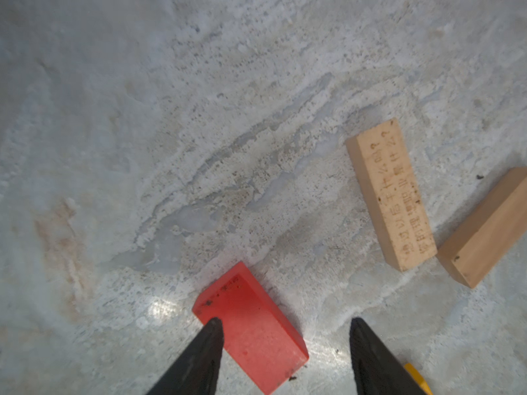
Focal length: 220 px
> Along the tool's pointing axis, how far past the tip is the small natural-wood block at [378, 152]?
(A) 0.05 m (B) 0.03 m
A
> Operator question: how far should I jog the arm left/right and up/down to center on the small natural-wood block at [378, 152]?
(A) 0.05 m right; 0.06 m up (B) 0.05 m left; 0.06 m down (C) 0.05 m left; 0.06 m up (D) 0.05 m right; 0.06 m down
A
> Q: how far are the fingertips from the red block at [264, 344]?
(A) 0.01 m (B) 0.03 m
B
